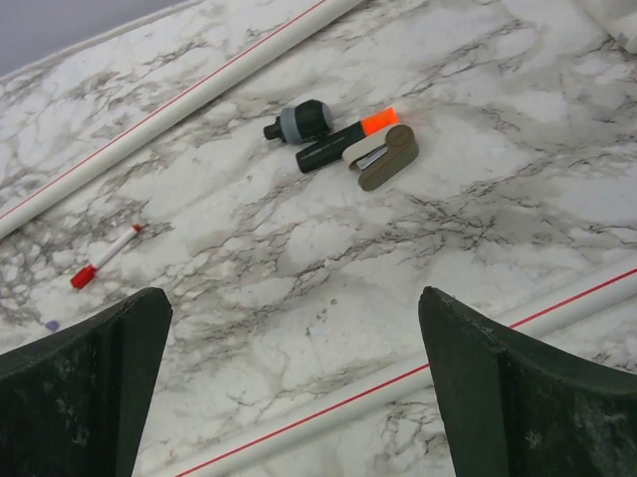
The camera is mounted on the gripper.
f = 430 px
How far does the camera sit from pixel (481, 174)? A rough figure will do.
38 cm.
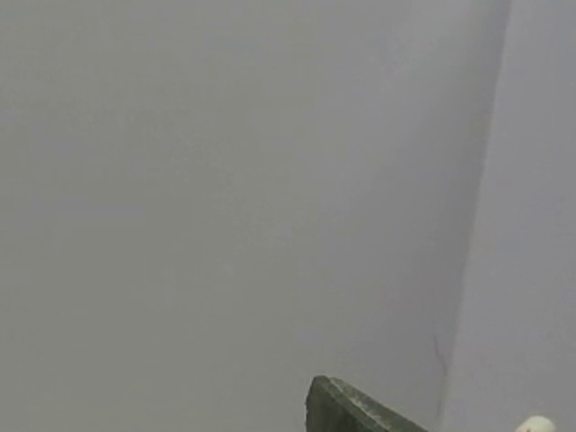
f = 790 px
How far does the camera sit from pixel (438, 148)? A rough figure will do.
100 cm.
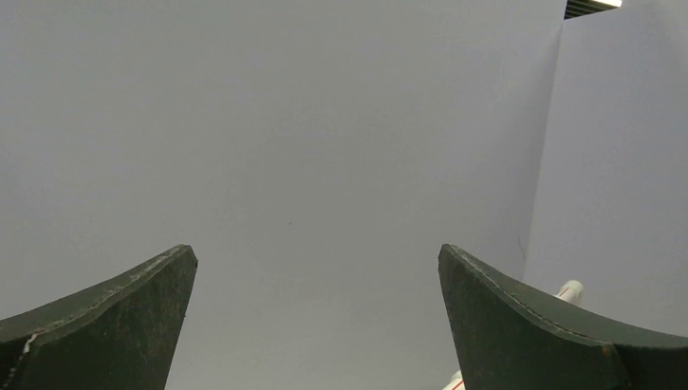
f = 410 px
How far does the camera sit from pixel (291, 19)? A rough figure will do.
67 cm.
